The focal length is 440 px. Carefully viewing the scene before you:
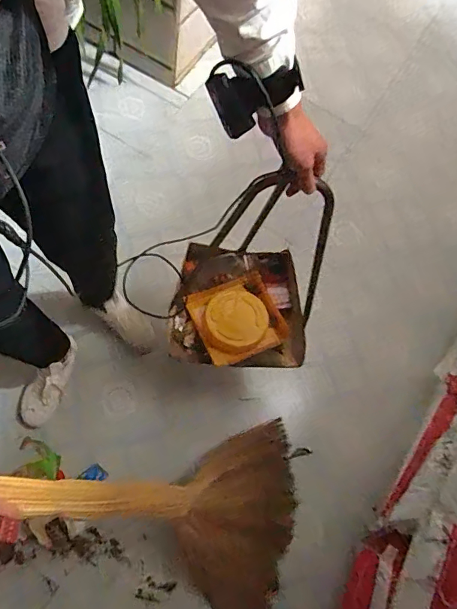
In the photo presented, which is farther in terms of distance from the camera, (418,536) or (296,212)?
(296,212)

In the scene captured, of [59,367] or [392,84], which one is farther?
[392,84]

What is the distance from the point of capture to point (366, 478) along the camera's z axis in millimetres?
1203

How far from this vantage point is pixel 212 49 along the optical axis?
1691 mm

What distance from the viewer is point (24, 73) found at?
41.0 cm

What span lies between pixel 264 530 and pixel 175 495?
36.9 cm

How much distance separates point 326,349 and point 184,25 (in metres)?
1.171

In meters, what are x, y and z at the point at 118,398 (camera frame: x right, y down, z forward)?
(-0.307, 0.263, 1.195)

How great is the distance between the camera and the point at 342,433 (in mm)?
1291

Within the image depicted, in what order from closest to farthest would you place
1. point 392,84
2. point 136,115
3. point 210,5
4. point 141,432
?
1. point 210,5
2. point 141,432
3. point 136,115
4. point 392,84

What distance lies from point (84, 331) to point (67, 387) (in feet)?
0.552

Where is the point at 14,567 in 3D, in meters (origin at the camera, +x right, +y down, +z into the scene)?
(-0.517, 0.637, 0.996)

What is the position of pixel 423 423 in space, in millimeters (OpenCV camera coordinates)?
(515, 324, 1252)

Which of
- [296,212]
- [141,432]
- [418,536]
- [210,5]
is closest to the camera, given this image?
[210,5]

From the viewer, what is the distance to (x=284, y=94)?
0.518 meters

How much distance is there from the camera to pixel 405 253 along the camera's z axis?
1.602m

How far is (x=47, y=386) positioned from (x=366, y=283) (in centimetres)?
108.6

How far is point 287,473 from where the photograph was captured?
1.220 metres

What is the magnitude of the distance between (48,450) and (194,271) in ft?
1.961

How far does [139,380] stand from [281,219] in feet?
2.171

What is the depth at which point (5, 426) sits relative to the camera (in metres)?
1.115

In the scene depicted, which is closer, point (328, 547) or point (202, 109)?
point (328, 547)

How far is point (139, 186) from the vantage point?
154.8cm
